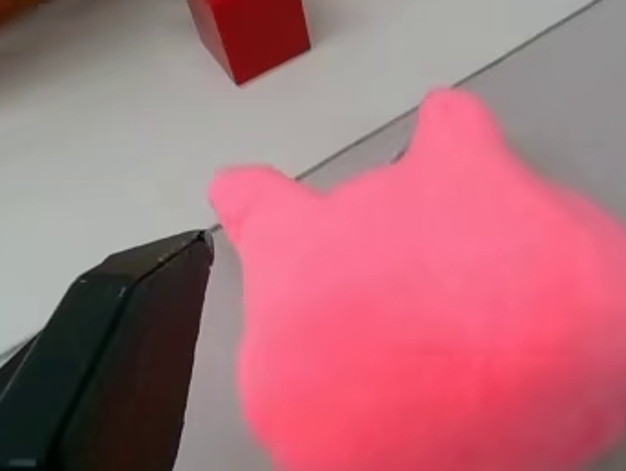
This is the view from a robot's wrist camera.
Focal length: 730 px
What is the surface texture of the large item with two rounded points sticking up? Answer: Soft and fuzzy
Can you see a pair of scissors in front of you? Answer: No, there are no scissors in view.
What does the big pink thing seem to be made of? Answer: Plush fabric
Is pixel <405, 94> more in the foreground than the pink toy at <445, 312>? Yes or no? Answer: no
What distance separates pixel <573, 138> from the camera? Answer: 21.7 centimeters
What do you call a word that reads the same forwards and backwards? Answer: It is called a palindrome.
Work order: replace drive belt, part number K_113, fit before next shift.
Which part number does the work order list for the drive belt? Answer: K_113
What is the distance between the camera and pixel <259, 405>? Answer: 14.7 centimeters
